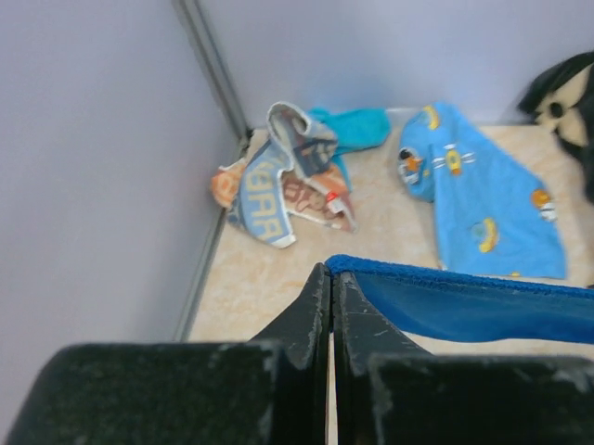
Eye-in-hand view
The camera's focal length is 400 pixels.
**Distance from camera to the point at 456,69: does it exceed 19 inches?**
yes

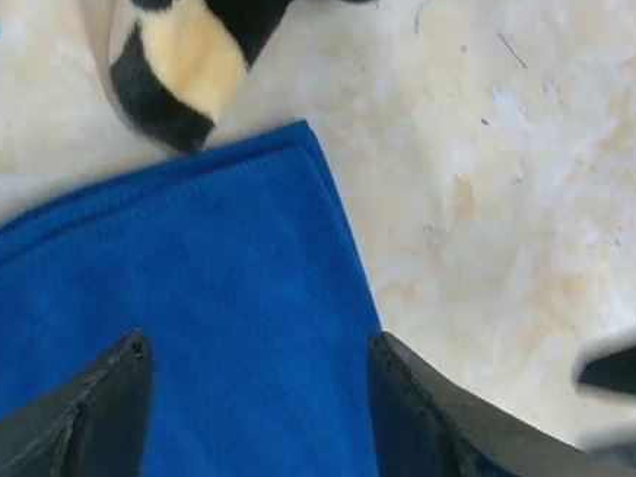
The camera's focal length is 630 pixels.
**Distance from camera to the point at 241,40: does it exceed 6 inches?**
yes

